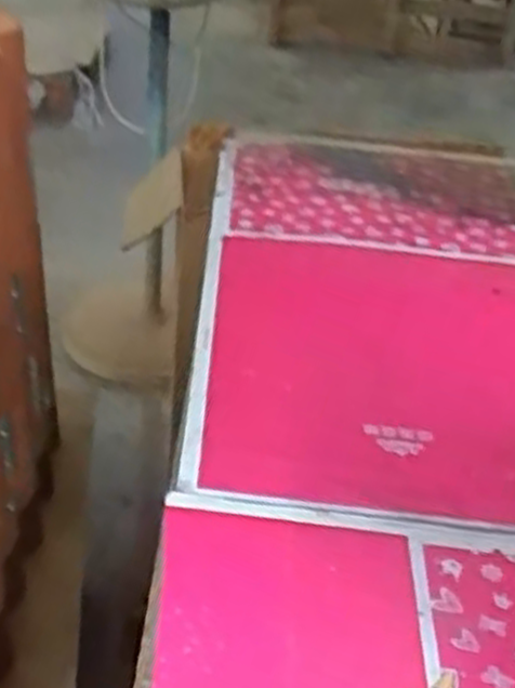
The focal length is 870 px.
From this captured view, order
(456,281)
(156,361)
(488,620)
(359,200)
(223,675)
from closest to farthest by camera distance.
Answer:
1. (223,675)
2. (488,620)
3. (456,281)
4. (359,200)
5. (156,361)

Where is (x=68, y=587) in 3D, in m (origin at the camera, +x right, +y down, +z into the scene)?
(-0.196, 0.253, 0.867)

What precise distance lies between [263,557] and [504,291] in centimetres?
46.5

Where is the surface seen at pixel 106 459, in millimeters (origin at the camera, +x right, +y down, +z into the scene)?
(-284, 216, 1605)

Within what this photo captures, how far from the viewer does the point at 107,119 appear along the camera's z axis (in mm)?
2721

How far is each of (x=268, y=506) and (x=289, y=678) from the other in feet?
0.469

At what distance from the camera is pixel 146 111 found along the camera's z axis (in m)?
1.659

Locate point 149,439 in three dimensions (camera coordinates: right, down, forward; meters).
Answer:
(-0.209, 0.186, 1.667)

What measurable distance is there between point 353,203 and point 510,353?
25.4 centimetres

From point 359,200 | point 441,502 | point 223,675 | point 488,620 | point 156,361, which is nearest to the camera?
point 223,675

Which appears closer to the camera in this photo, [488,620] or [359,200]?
[488,620]

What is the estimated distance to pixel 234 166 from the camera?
1.130 m

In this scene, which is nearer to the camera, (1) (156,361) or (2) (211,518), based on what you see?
(2) (211,518)

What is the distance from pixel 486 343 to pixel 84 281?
1.178m

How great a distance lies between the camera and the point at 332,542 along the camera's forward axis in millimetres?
618

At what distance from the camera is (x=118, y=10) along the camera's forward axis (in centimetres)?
160.7

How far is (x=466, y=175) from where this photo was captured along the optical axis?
1.143 m

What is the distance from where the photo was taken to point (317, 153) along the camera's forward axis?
3.714ft

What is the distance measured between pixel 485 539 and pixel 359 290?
40.7 cm

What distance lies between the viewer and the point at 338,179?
1.103 meters

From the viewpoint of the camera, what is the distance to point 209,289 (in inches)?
35.46

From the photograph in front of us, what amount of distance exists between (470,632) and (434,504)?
12.2 centimetres

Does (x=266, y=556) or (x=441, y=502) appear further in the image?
(x=441, y=502)
